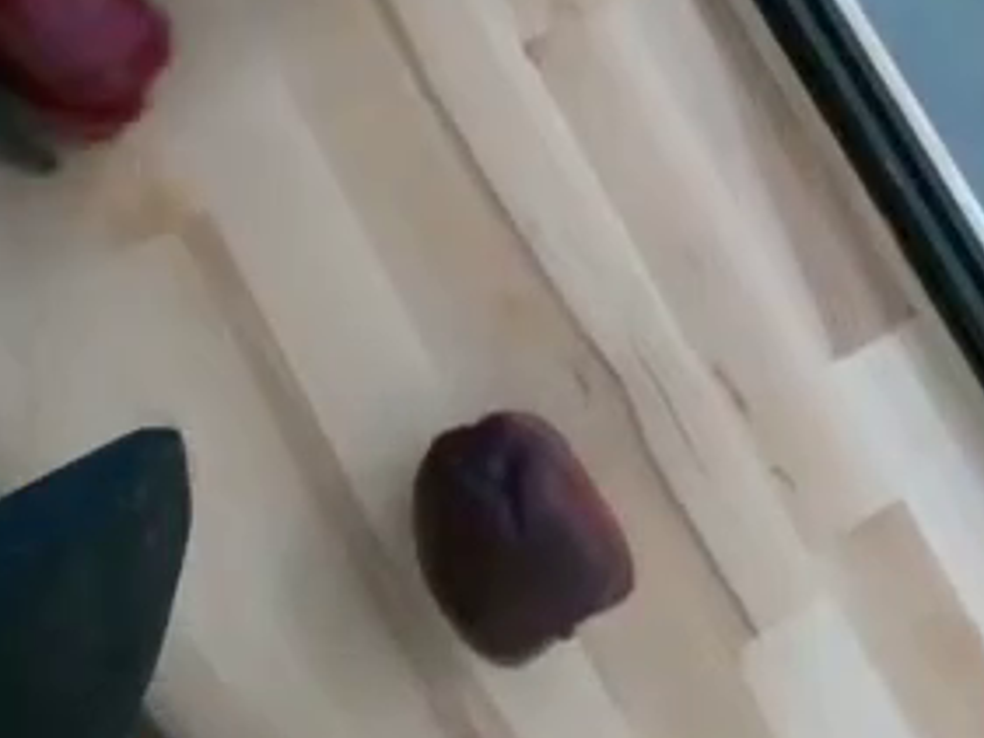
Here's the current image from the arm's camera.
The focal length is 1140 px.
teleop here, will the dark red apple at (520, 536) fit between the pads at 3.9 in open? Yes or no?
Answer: yes
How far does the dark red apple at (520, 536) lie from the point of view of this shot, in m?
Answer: 0.337 m from the camera.
